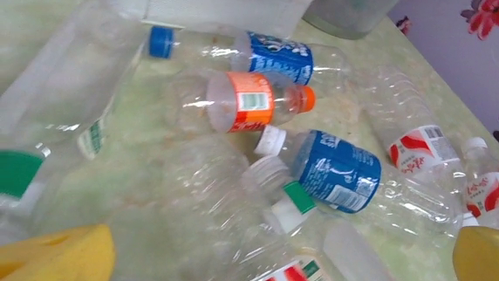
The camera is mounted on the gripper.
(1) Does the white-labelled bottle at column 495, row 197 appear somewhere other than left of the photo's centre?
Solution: Yes.
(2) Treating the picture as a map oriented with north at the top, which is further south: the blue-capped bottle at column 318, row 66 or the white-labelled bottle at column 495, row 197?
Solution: The white-labelled bottle.
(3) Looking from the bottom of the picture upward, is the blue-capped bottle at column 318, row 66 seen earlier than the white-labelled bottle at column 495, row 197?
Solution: No.
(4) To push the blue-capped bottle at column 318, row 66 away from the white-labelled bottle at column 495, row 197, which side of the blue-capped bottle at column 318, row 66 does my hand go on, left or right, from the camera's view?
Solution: Right.
